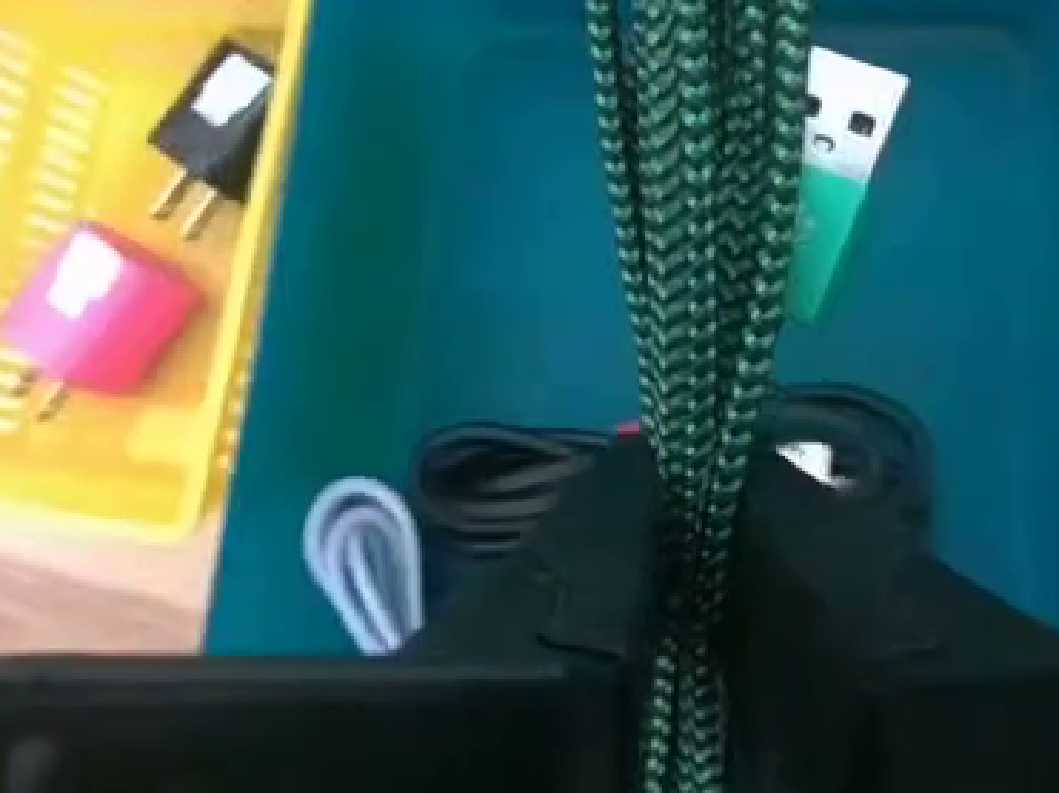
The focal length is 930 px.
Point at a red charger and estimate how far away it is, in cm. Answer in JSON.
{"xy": [95, 318], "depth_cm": 25.6}
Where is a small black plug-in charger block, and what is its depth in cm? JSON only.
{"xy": [209, 132], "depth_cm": 26.4}
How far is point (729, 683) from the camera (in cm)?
9.2
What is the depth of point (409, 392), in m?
0.266
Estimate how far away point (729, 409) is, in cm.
9.1
